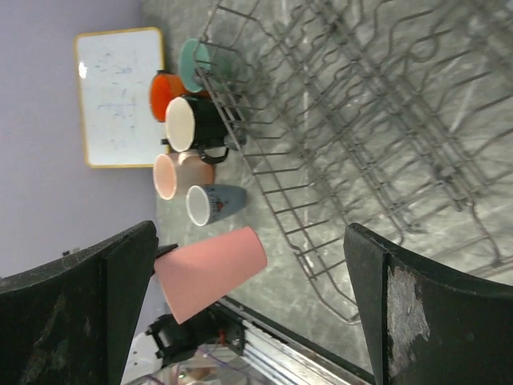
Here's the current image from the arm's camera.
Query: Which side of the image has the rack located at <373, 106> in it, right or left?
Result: right
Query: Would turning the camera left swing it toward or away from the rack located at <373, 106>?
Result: away from
